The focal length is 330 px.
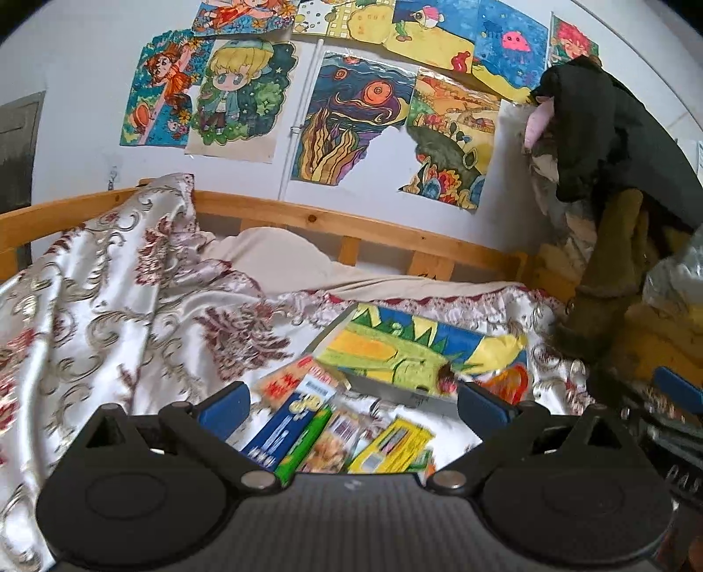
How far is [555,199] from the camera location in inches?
25.71

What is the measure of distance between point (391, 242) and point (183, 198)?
506mm

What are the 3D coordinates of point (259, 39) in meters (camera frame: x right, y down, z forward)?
(-0.255, -0.716, 0.631)

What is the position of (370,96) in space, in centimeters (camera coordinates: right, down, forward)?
(4.2, -54.5, 72.5)

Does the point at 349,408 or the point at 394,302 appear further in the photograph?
the point at 394,302

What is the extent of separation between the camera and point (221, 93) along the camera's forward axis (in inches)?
26.89

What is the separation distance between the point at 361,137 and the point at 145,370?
0.72 metres

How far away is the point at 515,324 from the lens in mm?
630

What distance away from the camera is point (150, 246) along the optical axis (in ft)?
1.59

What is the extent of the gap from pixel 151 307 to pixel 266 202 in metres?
0.42

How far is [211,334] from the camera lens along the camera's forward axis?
454mm

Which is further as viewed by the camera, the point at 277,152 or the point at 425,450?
the point at 277,152

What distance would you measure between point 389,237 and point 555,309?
43.8cm

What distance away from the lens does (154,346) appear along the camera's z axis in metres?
0.40

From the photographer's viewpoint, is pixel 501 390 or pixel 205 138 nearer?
pixel 501 390

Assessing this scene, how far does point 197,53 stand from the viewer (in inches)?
24.52

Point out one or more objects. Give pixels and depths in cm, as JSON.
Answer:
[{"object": "patterned bedspread", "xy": [110, 308], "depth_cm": 37.5}]

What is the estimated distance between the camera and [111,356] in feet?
1.00
